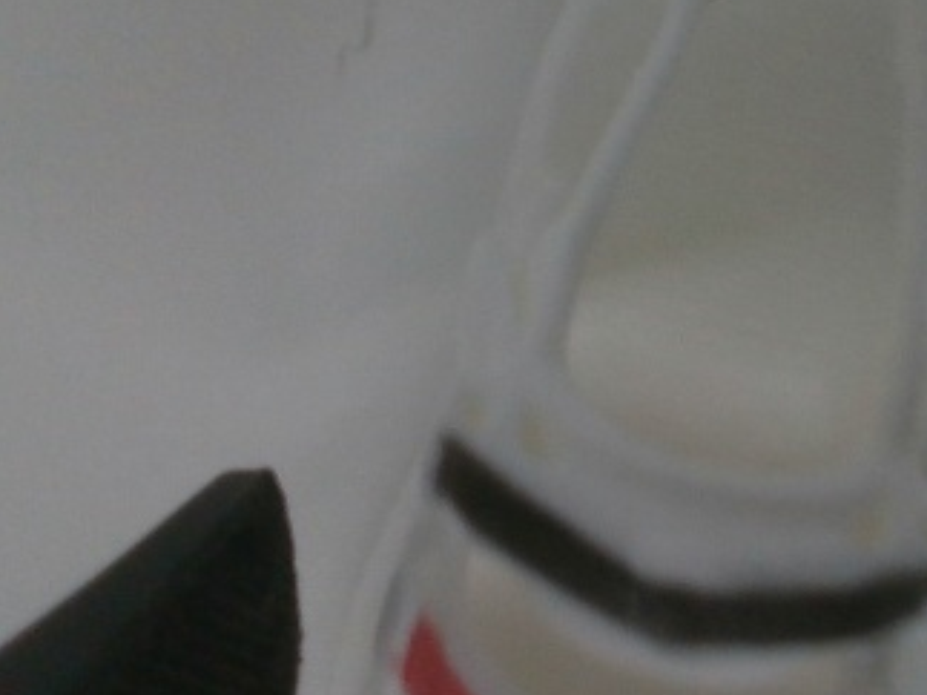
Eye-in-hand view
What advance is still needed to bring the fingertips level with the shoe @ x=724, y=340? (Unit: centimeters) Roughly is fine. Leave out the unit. 3
